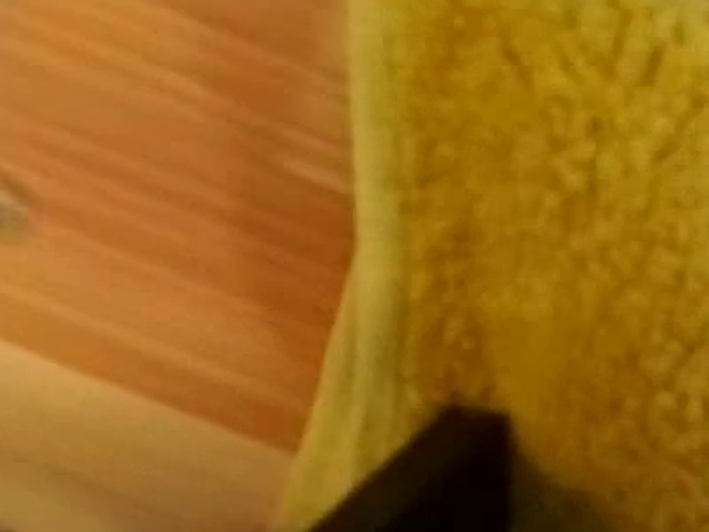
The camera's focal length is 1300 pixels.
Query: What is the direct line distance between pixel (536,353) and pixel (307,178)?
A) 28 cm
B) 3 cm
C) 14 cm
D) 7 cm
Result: B)
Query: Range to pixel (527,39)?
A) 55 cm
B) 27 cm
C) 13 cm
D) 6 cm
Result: C)
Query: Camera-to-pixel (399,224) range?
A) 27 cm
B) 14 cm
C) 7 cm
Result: B)
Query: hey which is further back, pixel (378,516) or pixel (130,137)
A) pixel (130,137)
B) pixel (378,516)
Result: A)
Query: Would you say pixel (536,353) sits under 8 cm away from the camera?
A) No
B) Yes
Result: A)
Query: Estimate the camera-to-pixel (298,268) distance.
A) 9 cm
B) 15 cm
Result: B)
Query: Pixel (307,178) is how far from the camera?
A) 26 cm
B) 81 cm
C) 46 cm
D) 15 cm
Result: D)
